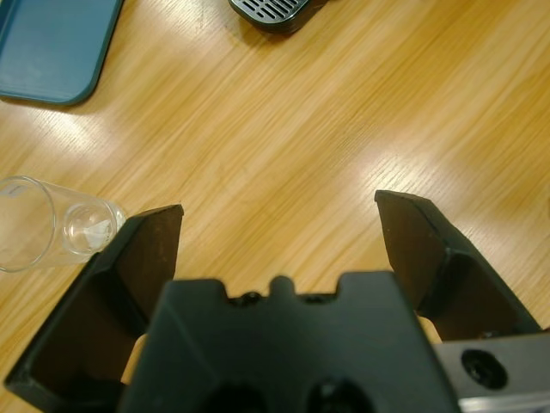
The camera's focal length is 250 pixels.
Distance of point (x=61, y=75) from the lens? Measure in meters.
0.279 meters

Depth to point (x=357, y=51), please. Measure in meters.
0.257 meters

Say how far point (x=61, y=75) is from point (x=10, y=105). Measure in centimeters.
7.7 centimeters

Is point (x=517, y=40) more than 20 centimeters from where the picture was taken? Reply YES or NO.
YES

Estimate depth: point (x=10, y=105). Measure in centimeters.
28.7 centimeters

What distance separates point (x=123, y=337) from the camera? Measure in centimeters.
7.8 centimeters

